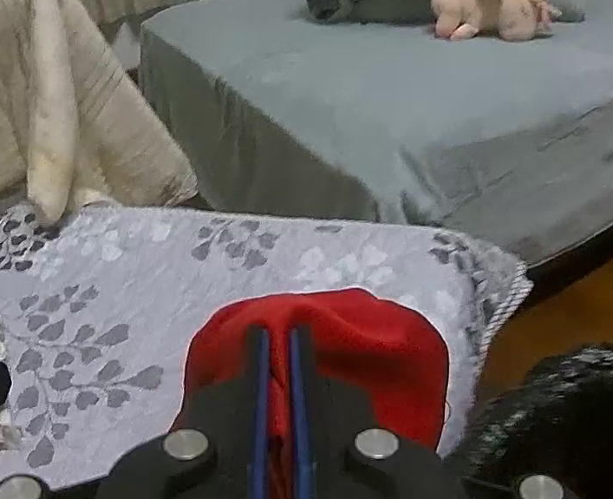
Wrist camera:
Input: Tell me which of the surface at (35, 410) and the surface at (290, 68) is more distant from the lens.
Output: surface at (290, 68)
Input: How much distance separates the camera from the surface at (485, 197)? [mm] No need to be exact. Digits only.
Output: 807
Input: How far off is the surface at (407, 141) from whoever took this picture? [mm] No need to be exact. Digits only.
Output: 733
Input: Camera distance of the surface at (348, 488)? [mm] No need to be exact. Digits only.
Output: 74
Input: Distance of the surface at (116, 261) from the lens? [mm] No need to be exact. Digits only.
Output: 512
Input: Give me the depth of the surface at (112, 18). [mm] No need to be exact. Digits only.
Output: 2279
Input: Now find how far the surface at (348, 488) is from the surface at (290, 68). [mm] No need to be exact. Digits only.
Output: 1104
